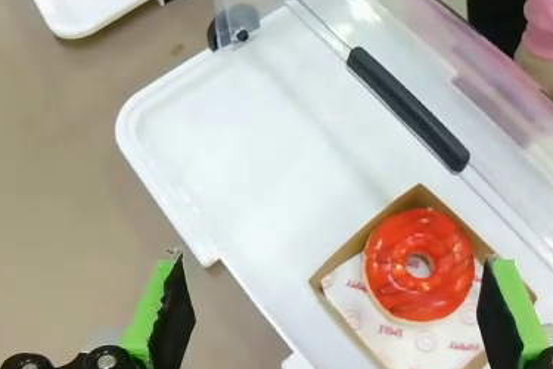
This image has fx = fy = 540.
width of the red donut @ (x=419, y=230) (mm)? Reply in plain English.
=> To fit around the red donut @ (x=419, y=230), the fingers should spread 90 millimetres.
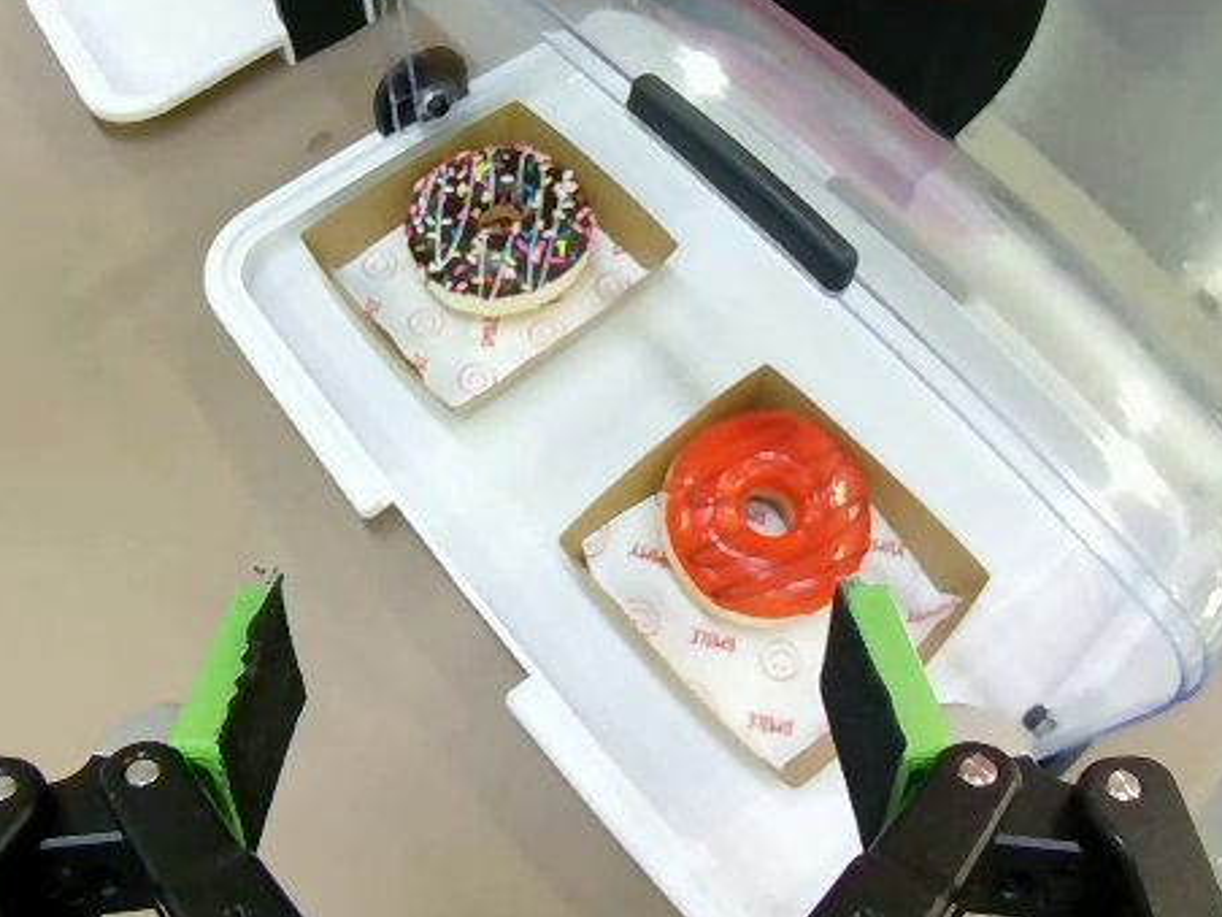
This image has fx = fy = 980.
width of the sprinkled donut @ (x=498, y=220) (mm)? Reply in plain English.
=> To fit around the sprinkled donut @ (x=498, y=220), the fingers should spread 89 millimetres.
